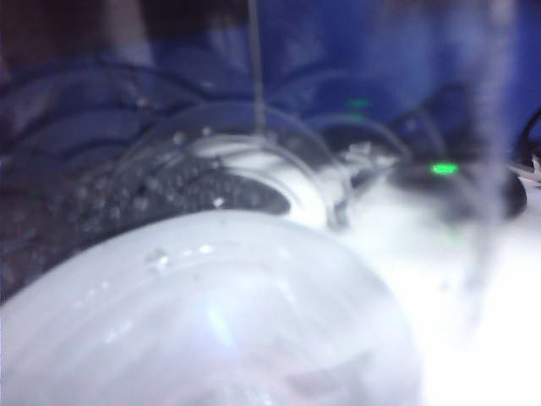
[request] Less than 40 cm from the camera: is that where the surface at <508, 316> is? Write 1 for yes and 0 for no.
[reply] 1
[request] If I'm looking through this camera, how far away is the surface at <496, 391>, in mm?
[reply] About 172 mm.
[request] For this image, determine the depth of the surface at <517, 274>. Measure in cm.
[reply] Maybe 23.9 cm.
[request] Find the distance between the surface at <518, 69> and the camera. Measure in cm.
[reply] It's about 41.1 cm away.
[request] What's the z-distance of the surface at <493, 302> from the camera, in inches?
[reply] Depth: 8.6 in.
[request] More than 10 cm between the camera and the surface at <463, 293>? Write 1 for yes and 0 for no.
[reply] 1
